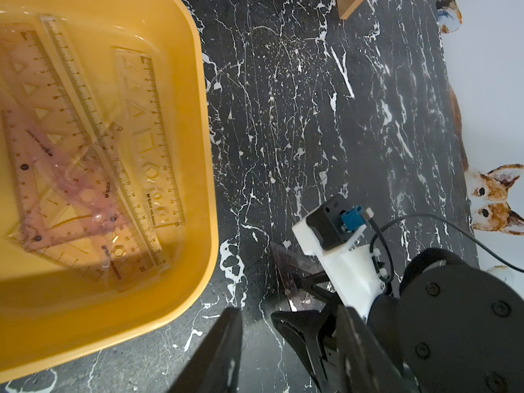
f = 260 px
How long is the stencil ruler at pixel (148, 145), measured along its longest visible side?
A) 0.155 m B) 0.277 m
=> A) 0.155 m
